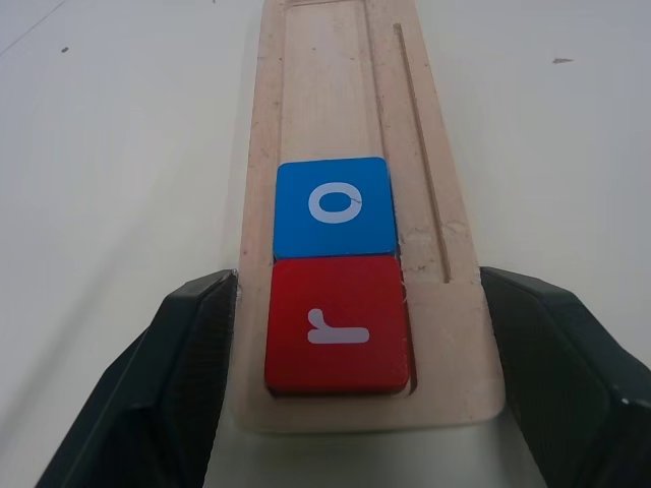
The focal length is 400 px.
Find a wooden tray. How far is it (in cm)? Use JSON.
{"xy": [357, 101], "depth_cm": 12.9}
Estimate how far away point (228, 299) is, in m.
0.094
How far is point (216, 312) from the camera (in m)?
0.085
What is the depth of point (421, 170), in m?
0.113
